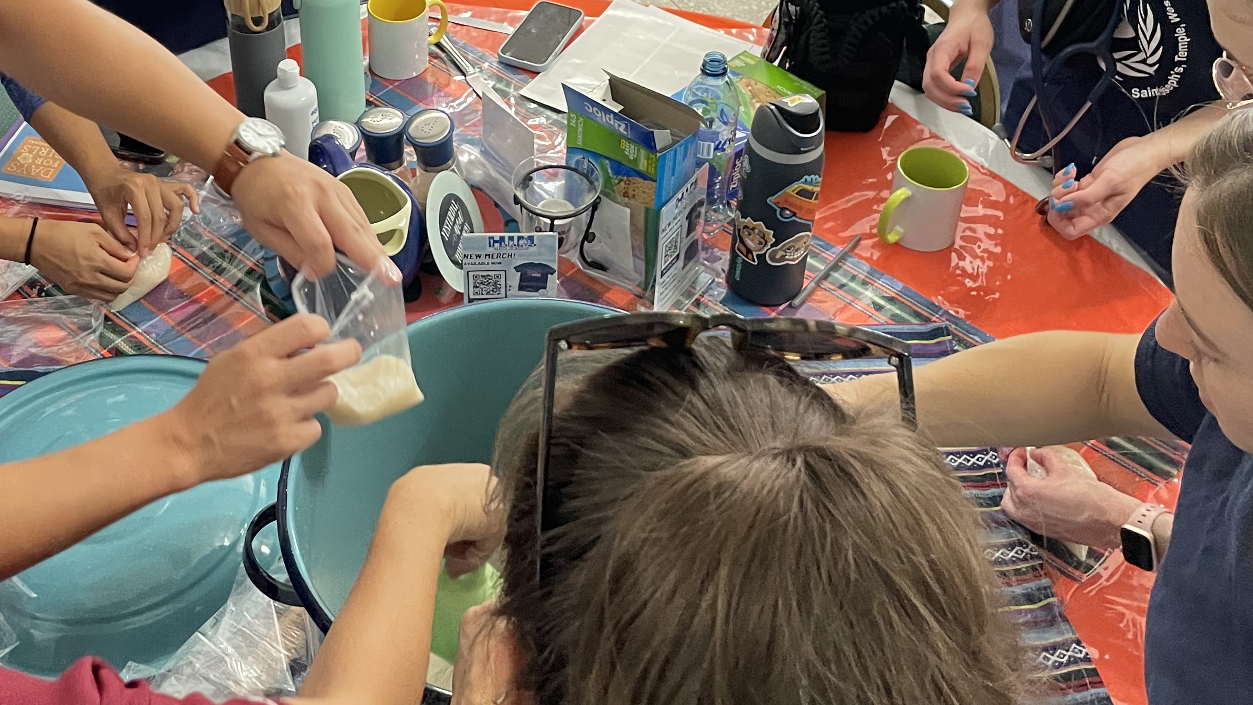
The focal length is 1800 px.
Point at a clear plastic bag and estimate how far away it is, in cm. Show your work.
Position in the image: (231, 653)
Edges: (121, 676), (306, 616)
Apparent span = √((306 - 121)² + (676 - 616)²) = 194 px
Physical span ≈ 14.5 cm
Distance = focal length × physical span / apparent span = 1800 × 14.5 / 194 = 134.5 cm
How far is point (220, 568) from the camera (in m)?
1.384
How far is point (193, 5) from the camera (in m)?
2.261
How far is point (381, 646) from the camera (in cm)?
119.1
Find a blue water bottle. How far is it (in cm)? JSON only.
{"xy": [858, 10], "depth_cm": 173.2}
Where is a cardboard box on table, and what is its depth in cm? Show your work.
Position in the image: (642, 189)
Edges: (618, 76), (665, 305)
Apparent span = √((665 - 618)² + (305 - 76)²) = 234 px
Physical span ≈ 20.4 cm
Distance = focal length × physical span / apparent span = 1800 × 20.4 / 234 = 156.9 cm
